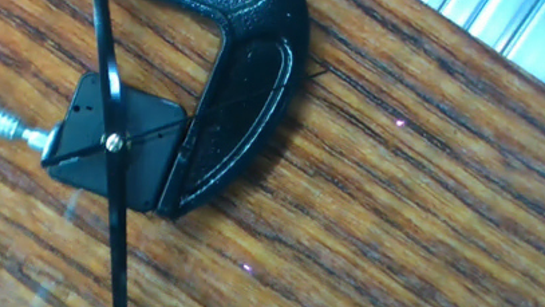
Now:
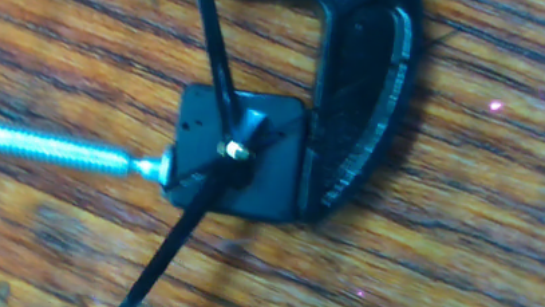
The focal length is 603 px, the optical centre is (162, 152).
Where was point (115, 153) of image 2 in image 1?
[9, 119]
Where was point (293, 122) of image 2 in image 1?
[173, 126]
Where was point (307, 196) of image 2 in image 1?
[165, 196]
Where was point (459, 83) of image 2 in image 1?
[326, 123]
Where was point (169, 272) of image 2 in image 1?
[37, 233]
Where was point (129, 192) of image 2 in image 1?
[16, 154]
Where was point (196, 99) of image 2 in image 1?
[91, 87]
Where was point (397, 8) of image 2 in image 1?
[285, 45]
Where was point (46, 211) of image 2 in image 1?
out of view
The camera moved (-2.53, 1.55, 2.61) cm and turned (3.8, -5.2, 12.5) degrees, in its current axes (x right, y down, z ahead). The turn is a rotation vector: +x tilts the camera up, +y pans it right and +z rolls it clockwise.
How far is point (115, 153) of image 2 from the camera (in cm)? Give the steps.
Match in image 1: (9, 119)
Lens distortion: small
Corrected for the turn = (9, 119) rotated by (-3.8, 5.2, -12.5) degrees = (67, 186)
Shift in x = 67 − 115 = -48 px
Pixels from centre = 67 − 162 = -95 px
Depth = (focal length × move right − pixels from centre × move ahead) ÷ shift = (603 × (-2.53) − (-95) × 2.61) ÷ (-48) = (-1525.59 − (-247.95)) ÷ (-48) = -1277.64 ÷ (-48) = 26.6 cm
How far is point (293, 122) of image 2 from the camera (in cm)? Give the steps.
Match in image 1: (173, 126)
Lens distortion: small
Corrected for the turn = (173, 126) rotated by (-3.8, 5.2, -12.5) degrees = (226, 158)
Shift in x = 226 − 293 = -67 px
Pixels from centre = 226 − 162 = 64 px
Depth = (focal length × move right − pixels from centre × move ahead) ÷ shift = (603 × (-2.53) − 64 × 2.61) ÷ (-67) = (-1525.59 − 167.04) ÷ (-67) = -1692.63 ÷ (-67) = 25.3 cm
